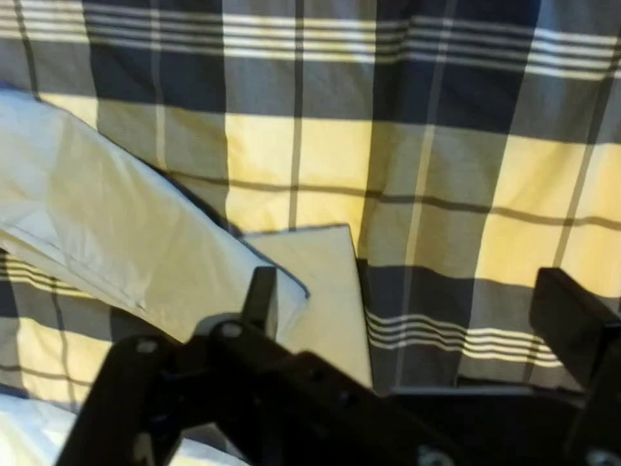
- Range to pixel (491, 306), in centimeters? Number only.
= 52.6
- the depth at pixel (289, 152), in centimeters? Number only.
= 51.8
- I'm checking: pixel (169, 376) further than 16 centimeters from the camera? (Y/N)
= N.
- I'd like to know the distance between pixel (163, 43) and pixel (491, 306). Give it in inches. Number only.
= 17.9
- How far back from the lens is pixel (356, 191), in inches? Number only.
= 20.6
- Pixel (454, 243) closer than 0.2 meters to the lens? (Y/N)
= N.
